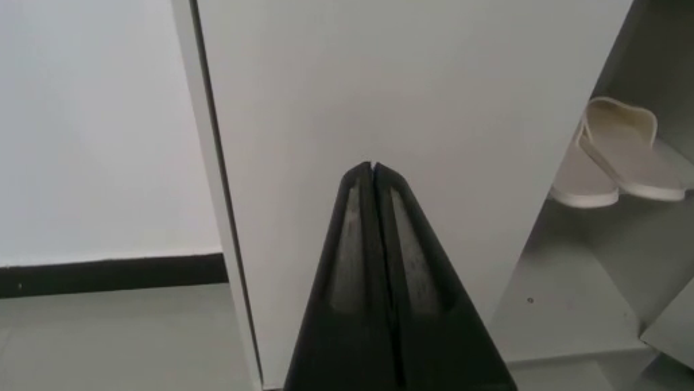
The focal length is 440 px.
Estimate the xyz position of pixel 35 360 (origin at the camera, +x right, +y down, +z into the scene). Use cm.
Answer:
(-51.0, 27.1, 70.0)

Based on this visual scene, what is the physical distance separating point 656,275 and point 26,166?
35.43 inches

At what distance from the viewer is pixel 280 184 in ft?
1.138

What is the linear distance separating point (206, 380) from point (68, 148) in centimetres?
41.3

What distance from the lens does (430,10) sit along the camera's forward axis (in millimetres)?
276

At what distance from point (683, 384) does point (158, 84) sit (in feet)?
3.120

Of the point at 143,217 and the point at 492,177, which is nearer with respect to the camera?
the point at 492,177

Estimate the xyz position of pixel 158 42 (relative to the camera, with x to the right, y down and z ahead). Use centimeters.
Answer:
(-23.3, -18.9, 53.6)

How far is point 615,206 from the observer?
0.668 metres

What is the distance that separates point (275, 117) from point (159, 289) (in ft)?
2.041

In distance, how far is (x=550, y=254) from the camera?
71.5 cm

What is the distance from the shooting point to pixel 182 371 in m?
0.707

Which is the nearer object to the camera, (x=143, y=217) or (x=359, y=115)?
(x=359, y=115)

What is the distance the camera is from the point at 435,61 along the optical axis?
0.983ft

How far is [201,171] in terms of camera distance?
0.667m

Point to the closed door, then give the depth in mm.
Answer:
(419, 70), 302 mm

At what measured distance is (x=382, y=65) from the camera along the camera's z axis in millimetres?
295

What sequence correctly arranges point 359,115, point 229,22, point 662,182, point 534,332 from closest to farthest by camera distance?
point 229,22 < point 359,115 < point 662,182 < point 534,332
